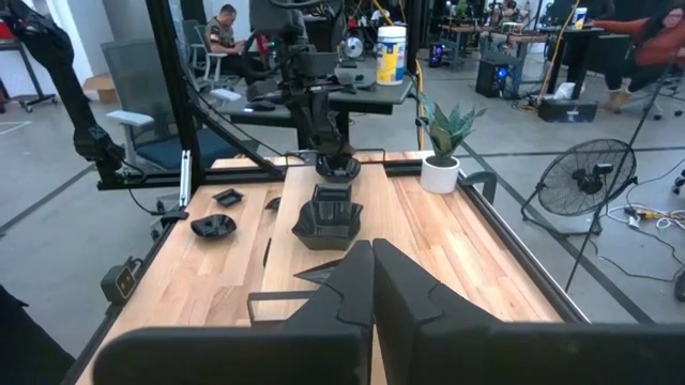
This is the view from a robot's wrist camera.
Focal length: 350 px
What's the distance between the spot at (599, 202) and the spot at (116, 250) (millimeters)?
2917 millimeters
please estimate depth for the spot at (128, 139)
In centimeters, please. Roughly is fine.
189 centimeters
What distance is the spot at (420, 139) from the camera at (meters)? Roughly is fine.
1.60 meters
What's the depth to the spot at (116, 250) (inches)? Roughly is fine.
79 inches
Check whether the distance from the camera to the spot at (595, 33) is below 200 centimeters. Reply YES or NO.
NO
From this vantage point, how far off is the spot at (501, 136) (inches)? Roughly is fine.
144 inches
